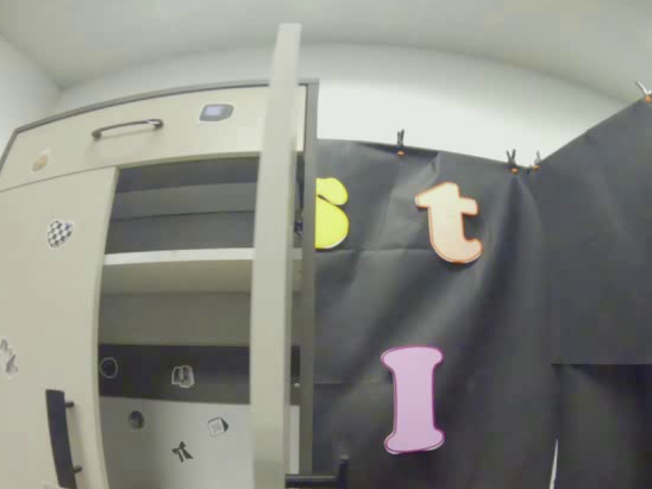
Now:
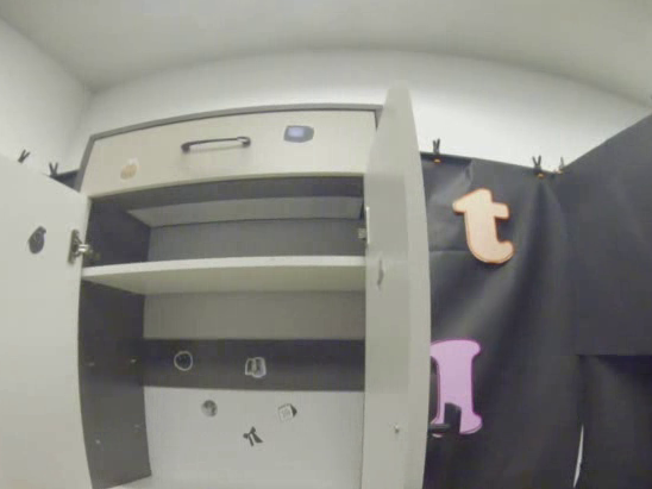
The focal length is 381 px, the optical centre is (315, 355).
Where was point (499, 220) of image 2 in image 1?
[466, 217]
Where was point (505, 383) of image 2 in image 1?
[470, 395]
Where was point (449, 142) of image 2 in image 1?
[414, 134]
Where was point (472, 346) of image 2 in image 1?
[434, 354]
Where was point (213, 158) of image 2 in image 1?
[124, 144]
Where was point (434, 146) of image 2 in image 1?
[398, 138]
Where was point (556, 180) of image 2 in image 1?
[531, 175]
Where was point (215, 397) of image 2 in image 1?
[142, 408]
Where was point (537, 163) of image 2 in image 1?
[511, 157]
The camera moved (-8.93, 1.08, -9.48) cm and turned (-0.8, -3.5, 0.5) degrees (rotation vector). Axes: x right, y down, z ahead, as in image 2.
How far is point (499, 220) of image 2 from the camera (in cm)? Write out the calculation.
Same point in image 1: (466, 217)
Lens distortion: too large to triangulate
Depth by eye: about 107.1 cm
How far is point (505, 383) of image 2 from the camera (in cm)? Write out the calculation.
Same point in image 1: (470, 395)
Lens distortion: too large to triangulate
Depth by eye: about 105.6 cm
